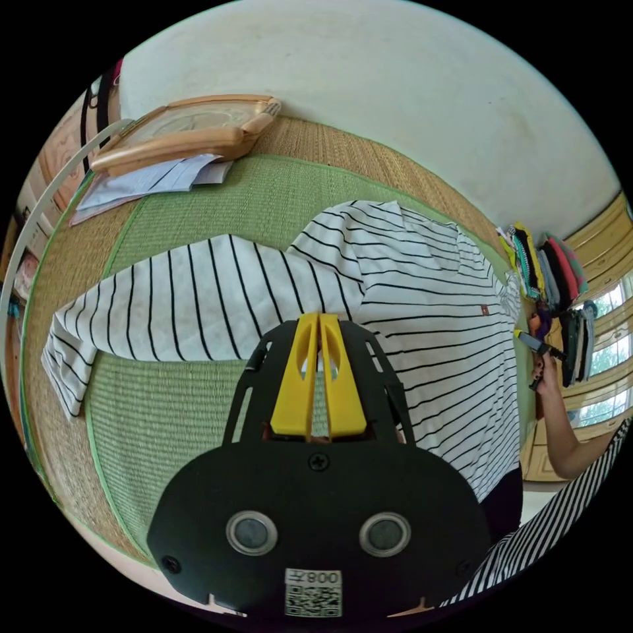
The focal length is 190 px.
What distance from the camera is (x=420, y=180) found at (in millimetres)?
455

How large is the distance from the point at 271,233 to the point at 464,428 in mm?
472

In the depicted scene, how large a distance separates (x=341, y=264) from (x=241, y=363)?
0.180 metres

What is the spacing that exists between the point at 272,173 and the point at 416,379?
0.425 m

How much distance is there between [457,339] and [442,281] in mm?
117

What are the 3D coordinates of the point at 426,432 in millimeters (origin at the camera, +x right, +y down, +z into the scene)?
(160, 163, 221)

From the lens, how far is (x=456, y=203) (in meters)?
0.520

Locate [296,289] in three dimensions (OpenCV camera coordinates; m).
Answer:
(-0.027, -0.039, 0.212)

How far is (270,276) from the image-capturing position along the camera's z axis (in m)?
0.207

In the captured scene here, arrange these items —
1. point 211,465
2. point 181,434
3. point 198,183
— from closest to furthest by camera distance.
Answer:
point 211,465, point 181,434, point 198,183

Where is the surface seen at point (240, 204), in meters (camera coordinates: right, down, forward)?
(-0.121, -0.181, 0.237)

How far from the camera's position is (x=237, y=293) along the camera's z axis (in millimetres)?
197

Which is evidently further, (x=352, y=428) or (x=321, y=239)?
(x=321, y=239)

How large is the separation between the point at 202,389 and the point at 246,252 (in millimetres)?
165

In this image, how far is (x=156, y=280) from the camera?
0.172 metres

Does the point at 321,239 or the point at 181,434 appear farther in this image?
the point at 321,239

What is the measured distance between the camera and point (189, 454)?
14.1cm

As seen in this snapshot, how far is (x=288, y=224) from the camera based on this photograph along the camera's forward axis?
0.825 feet

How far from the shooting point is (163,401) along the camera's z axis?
148 millimetres

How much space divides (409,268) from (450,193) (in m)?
0.628

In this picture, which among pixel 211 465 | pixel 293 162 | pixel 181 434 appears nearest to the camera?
pixel 211 465

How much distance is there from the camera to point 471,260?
0.395 meters
